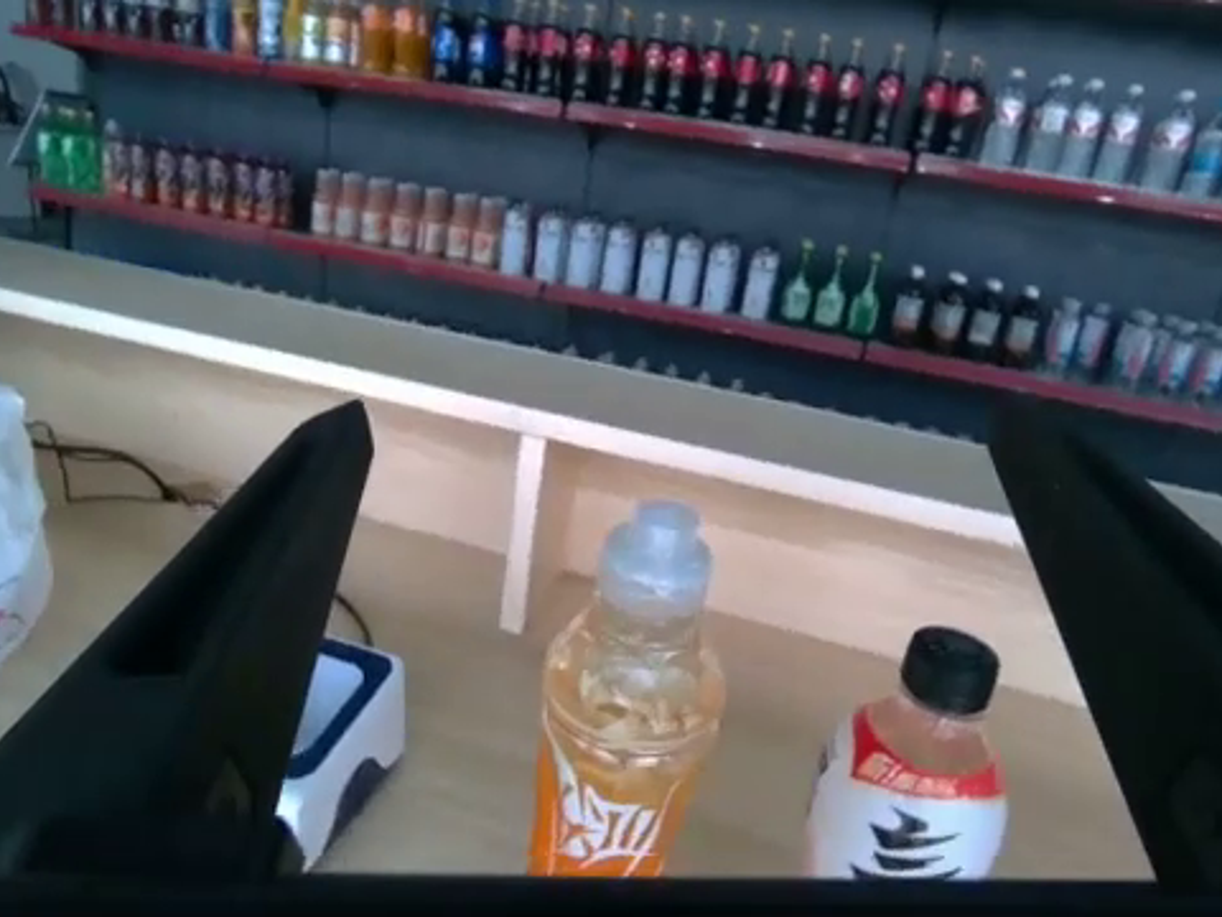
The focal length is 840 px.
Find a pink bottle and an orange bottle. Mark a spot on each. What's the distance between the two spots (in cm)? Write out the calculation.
Pink bottle: at (910, 790), depth: about 26.1 cm
Orange bottle: at (630, 714), depth: about 27.9 cm
Difference in the image plane: about 8.9 cm
Depth difference = 27.9 - 26.1 = 1.8 cm
Straight-line distance = sqrt(difference in the image plane^2 + depth difference^2) = sqrt(8.9^2 + 1.8^2) = 9.1 cm
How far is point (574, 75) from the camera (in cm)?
193.5
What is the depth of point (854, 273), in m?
2.05
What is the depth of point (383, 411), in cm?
68.5
